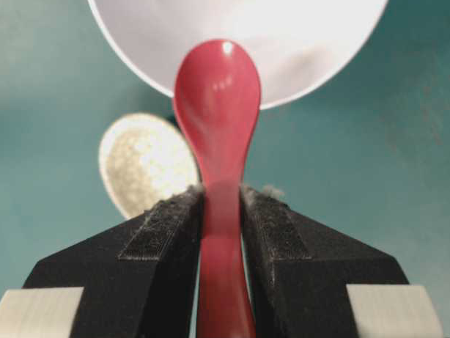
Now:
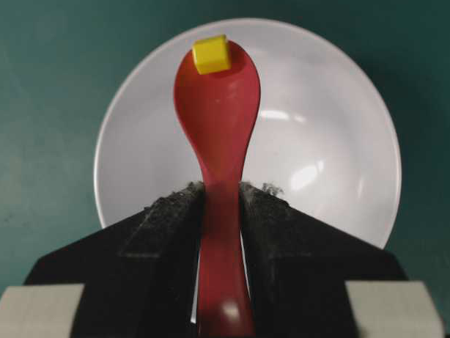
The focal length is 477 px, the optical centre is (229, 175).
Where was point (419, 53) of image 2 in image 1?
out of view
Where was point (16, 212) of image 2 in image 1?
out of view
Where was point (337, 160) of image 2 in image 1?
out of view
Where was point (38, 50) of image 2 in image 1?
out of view
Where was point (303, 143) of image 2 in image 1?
out of view
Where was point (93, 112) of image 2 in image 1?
out of view
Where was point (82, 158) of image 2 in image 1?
out of view
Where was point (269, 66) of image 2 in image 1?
out of view
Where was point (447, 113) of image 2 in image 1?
out of view
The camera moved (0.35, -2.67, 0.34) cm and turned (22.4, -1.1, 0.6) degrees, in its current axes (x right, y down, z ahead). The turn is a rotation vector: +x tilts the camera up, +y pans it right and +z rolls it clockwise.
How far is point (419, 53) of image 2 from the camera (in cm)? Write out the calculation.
In image 1: out of view, so can't triangulate
Estimated depth ≈ 28.5 cm
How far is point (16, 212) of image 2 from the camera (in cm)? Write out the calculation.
In image 1: out of view, so can't triangulate
Estimated depth ≈ 32.3 cm
